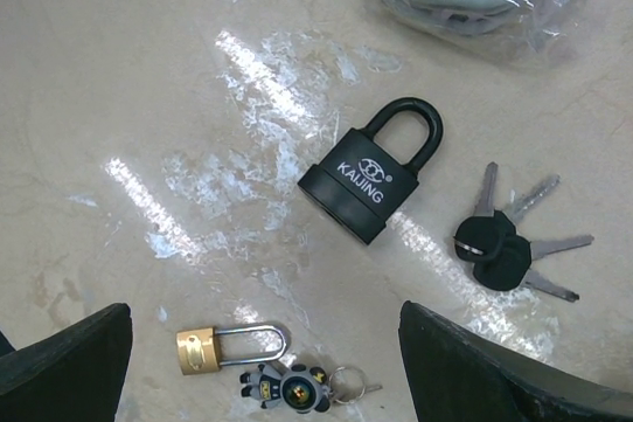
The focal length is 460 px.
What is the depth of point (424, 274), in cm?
28.3
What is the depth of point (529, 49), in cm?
24.9
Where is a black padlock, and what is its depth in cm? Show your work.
Pixel: (359, 185)
Edges: (331, 215), (430, 105)
Apparent span = √((430 - 331)² + (215 - 105)²) = 148 px
Actual span ≈ 8.9 cm
Distance from the camera = focal length × actual span / apparent span = 460 × 8.9 / 148 = 27.7 cm
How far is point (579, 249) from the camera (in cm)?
26.6
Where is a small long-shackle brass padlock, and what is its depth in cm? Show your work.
Pixel: (201, 354)
Edges: (178, 354), (289, 340)
Apparent span = √((289 - 178)² + (354 - 340)²) = 112 px
Actual span ≈ 7.4 cm
Distance from the camera = focal length × actual span / apparent span = 460 × 7.4 / 112 = 30.4 cm
